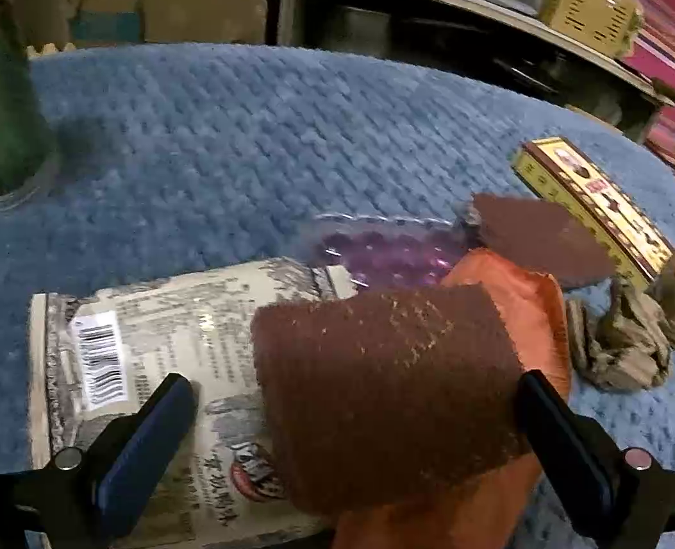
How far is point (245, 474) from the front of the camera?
0.10 meters

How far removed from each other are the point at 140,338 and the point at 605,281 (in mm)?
226

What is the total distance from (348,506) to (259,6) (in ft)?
1.81

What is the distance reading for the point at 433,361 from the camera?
0.356 feet

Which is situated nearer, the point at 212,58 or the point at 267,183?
the point at 267,183

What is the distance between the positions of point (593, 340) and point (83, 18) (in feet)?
2.40

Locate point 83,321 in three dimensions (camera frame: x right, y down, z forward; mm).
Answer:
(-85, 16, 113)

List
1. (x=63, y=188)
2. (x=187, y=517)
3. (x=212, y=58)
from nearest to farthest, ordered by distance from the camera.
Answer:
(x=187, y=517), (x=63, y=188), (x=212, y=58)

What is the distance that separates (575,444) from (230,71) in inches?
10.96

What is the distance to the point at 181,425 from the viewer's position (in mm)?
97

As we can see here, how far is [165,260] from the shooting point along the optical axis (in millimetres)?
151

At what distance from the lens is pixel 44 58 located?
0.24 m

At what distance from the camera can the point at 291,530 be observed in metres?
0.09

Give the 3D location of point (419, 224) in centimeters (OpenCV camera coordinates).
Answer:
(3.8, -2.3, 18.2)

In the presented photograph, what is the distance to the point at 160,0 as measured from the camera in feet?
1.41

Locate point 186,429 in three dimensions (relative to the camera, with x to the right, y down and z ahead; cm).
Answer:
(-4.3, 4.4, 10.1)

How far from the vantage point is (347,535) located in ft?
0.30

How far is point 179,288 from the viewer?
12.6 centimetres

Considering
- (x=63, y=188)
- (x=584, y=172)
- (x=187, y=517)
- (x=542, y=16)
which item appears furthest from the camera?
(x=542, y=16)

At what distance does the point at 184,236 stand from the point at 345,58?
0.653 feet

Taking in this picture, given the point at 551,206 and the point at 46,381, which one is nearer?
the point at 46,381
